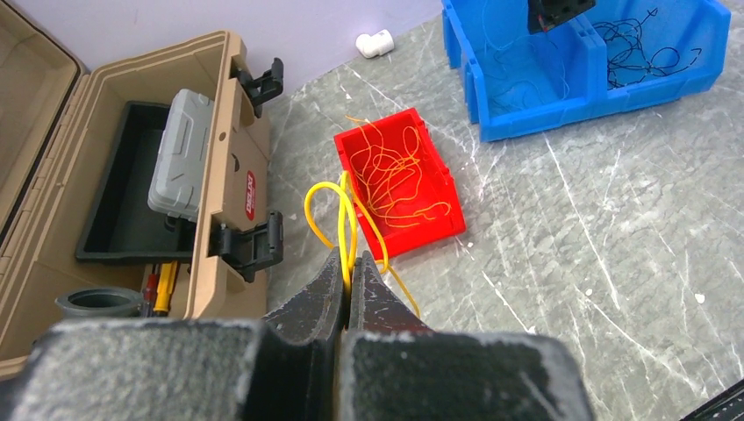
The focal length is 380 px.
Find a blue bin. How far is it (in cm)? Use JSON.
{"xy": [633, 56], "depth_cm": 57.9}
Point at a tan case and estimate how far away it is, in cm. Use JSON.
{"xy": [60, 104], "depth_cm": 51.4}
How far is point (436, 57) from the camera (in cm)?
68.3
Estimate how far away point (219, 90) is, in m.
0.475
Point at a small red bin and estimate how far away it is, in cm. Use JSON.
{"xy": [401, 218], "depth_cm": 52.1}
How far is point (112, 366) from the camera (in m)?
0.032
